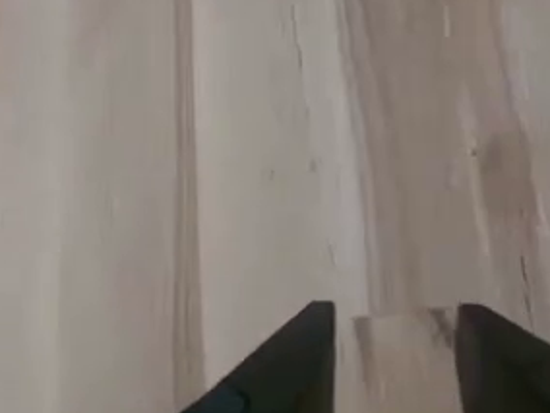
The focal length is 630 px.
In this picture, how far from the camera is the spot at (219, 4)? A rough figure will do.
21 cm
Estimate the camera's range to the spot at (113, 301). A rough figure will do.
19 cm
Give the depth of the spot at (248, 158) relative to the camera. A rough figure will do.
20 cm
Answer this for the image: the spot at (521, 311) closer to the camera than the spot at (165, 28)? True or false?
true
